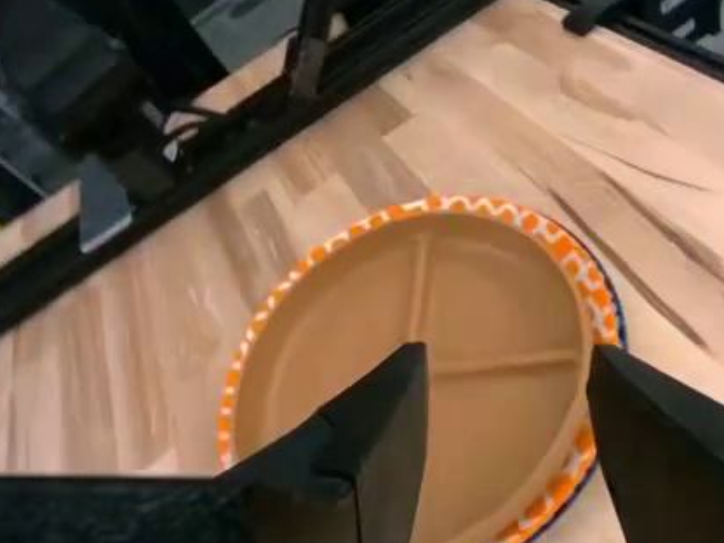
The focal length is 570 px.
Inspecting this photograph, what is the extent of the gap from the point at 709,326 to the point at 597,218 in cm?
9.0

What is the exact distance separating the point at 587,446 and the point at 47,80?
421 mm

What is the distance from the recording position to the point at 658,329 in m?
0.25

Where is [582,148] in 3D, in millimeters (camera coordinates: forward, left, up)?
(345, -141, 79)

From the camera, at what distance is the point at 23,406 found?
459 mm

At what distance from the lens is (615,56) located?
38.2 cm

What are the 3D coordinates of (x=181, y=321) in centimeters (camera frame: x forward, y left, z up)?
(43.1, 12.8, -3.6)

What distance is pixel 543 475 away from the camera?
212 millimetres

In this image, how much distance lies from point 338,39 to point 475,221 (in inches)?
12.44

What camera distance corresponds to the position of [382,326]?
12.48 inches

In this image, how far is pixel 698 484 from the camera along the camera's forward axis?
59 millimetres

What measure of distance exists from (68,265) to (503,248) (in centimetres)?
40.5

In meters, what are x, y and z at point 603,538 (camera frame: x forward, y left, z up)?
(0.216, -0.098, -0.109)

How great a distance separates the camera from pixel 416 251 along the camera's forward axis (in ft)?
1.06

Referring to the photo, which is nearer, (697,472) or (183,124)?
(697,472)

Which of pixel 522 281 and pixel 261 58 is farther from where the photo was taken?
pixel 261 58

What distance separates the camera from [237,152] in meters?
0.51

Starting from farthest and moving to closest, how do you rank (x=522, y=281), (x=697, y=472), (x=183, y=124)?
(x=183, y=124)
(x=522, y=281)
(x=697, y=472)

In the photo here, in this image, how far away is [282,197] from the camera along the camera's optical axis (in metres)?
0.46

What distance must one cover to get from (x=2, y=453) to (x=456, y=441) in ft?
1.16

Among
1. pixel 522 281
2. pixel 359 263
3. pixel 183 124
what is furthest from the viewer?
pixel 183 124

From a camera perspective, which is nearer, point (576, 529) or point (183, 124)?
point (576, 529)

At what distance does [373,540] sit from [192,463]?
0.31m
